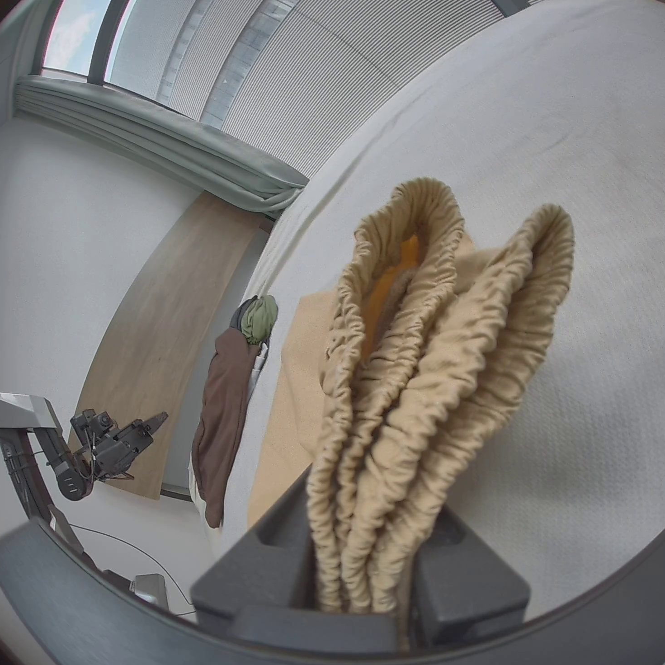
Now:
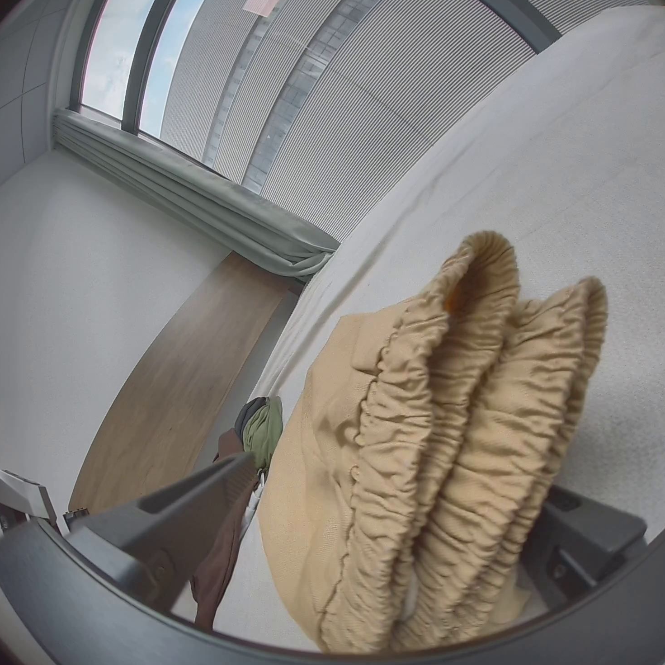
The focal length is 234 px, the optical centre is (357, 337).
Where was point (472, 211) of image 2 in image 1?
[418, 129]
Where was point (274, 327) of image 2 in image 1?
[249, 259]
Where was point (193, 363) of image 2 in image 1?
[175, 296]
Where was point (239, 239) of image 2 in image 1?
[211, 177]
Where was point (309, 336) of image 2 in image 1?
[293, 240]
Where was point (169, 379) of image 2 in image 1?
[154, 312]
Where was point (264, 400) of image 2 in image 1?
[257, 298]
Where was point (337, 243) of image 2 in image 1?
[307, 179]
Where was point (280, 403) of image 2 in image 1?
[271, 295]
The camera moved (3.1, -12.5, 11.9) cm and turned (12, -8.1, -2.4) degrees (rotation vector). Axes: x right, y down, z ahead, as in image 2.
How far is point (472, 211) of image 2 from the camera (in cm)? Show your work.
Match in image 1: (418, 129)
Lens distortion: too large to triangulate
Depth by eye ~ 20.9 cm
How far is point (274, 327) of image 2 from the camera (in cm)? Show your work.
Match in image 1: (249, 259)
Lens distortion: too large to triangulate
Depth by eye ~ 112.4 cm
